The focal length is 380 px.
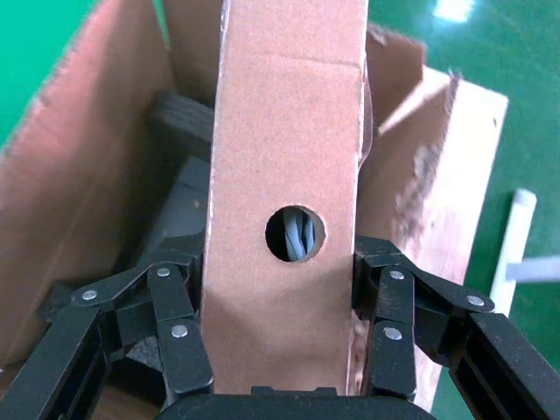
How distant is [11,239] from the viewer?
30.5 cm

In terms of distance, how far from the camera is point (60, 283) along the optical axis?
1.320 feet

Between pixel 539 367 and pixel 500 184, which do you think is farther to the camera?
pixel 500 184

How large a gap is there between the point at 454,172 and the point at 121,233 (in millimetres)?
985

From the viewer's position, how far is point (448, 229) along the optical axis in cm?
113.8

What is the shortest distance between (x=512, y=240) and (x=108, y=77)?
118.6 centimetres

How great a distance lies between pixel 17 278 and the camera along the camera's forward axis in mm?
333

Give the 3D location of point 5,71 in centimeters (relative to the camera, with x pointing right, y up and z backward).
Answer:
(-38.3, 19.4, -50.4)

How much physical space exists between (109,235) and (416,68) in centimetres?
40.8

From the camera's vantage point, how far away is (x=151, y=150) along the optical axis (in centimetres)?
52.1

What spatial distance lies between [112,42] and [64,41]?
252mm

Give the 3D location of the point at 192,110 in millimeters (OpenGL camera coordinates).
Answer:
(-109, 123, -467)

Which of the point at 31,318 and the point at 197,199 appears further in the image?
the point at 197,199

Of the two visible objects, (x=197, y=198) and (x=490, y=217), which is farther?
(x=490, y=217)

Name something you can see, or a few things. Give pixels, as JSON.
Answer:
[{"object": "box", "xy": [286, 157]}]

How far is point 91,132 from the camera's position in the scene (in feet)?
1.19

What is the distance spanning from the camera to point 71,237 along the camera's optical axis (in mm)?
400

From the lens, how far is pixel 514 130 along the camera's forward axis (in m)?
1.21
